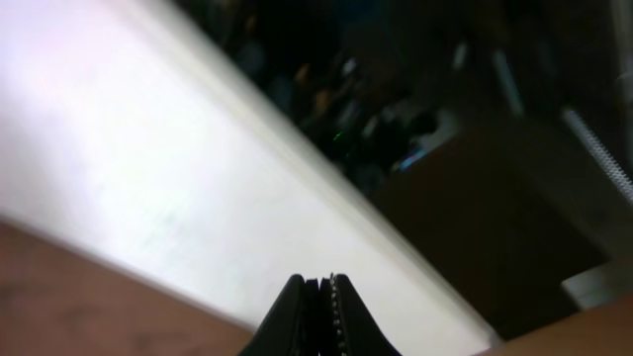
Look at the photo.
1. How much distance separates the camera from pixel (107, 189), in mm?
Roughly 445 millimetres
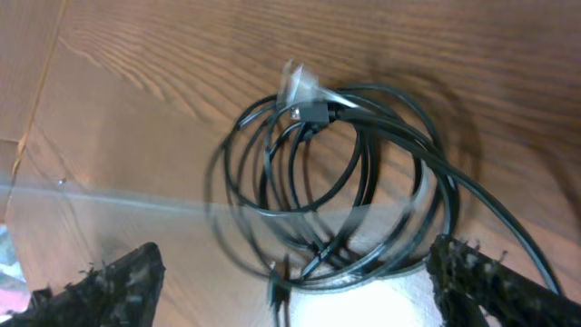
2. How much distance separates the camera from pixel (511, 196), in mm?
Roughly 157 millimetres
